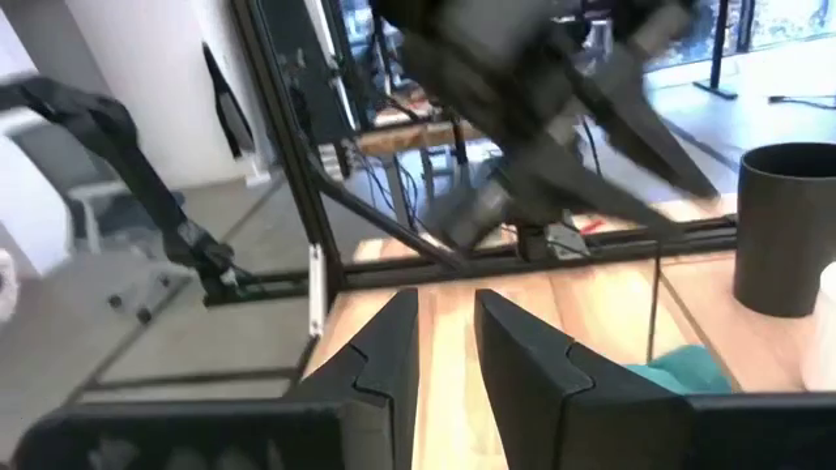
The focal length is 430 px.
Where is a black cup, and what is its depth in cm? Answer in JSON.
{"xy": [800, 162], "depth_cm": 35.0}
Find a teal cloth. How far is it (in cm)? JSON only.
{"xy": [683, 371], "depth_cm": 47.9}
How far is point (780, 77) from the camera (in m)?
3.801
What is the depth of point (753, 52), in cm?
446.9
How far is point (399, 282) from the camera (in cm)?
77.5
